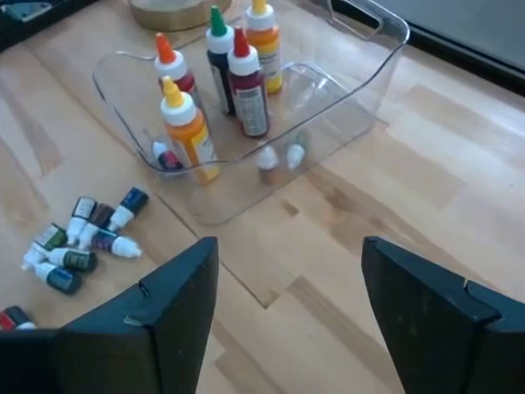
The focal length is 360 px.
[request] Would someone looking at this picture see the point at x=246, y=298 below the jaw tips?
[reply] yes
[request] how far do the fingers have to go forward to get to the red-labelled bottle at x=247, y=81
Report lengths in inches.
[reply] 9.8 inches
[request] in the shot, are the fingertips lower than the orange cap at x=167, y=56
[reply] yes
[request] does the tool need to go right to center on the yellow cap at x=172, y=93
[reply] no
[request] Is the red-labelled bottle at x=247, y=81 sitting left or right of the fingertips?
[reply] left
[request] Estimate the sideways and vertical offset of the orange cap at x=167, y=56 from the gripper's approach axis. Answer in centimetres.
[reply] 9.7 centimetres left / 6.1 centimetres up
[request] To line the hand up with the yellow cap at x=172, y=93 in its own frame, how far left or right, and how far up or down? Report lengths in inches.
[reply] 3.3 inches left / 1.3 inches up
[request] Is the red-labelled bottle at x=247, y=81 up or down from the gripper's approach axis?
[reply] up
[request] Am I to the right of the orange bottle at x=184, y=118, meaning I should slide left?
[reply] yes
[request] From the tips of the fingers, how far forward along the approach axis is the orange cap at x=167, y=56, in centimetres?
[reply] 24.1 centimetres
